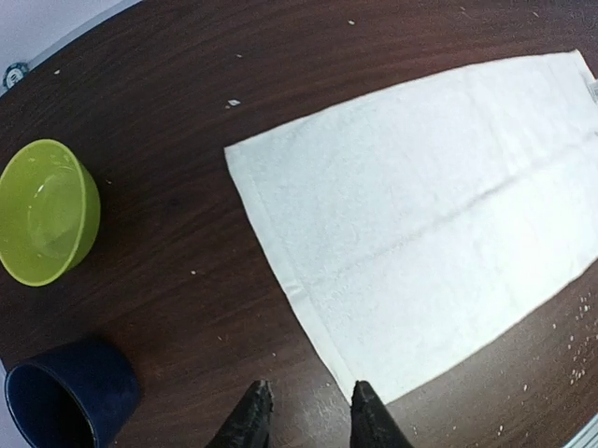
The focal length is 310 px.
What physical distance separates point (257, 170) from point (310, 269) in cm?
8.7

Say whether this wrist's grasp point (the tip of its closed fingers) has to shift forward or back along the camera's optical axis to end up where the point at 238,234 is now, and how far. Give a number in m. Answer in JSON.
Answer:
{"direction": "forward", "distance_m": 0.145}

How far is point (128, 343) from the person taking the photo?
22.8 centimetres

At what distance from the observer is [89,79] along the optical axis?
23.3 cm

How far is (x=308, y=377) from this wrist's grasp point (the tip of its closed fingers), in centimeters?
15.8

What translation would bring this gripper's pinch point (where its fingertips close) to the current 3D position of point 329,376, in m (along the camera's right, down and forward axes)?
(0.017, 0.064, 0.145)

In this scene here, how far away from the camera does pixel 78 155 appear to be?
230 mm

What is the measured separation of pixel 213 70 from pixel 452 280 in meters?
0.275

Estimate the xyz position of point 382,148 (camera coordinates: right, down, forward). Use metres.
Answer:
(0.062, -0.070, 0.247)

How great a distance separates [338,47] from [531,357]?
14.16 inches

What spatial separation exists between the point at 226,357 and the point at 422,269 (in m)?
0.175

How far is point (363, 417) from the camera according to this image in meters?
0.075

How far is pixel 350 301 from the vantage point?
0.791 feet

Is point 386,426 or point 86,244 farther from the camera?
point 86,244

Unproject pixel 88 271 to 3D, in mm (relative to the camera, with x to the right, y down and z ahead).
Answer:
(-190, 33, 227)

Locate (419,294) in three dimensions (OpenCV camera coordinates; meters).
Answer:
(0.093, 0.050, 0.245)

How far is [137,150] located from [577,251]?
1.488 ft

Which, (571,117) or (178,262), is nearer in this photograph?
(178,262)

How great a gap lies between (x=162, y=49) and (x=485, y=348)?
0.411 metres

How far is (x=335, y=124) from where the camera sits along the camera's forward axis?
246mm

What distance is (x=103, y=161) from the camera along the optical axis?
0.232m

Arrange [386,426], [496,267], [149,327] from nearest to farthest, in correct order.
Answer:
[386,426]
[149,327]
[496,267]

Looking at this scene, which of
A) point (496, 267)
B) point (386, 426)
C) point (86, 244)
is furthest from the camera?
point (496, 267)

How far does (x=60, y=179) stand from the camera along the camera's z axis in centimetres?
21.3

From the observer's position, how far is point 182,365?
0.756 ft

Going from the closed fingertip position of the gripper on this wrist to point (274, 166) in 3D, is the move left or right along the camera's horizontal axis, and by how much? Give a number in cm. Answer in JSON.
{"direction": "left", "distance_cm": 2.6}

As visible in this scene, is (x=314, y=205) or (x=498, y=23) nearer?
(x=314, y=205)
